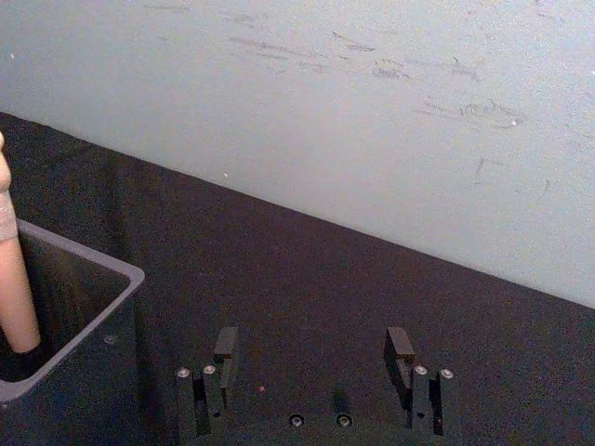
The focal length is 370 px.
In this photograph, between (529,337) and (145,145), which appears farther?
(145,145)

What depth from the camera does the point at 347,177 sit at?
38.9 centimetres

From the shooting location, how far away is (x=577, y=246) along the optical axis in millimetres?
359

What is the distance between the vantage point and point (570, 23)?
27.8 cm

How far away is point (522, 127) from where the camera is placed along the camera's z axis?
1.054 ft

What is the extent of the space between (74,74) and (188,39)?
0.527 ft

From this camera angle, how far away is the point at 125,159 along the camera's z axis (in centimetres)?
43.3

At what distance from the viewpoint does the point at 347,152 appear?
37.6cm

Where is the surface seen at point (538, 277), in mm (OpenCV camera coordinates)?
(259, 58, 385)

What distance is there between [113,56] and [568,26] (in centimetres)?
42.7

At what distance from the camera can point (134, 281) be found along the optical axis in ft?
0.40

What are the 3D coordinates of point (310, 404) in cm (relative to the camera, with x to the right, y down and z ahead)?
(1.0, 11.6, 23.2)

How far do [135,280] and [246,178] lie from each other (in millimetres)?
312

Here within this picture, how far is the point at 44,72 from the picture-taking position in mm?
435

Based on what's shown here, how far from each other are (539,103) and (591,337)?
22.2cm

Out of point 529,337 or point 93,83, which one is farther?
point 93,83

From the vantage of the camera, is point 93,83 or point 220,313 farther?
point 93,83
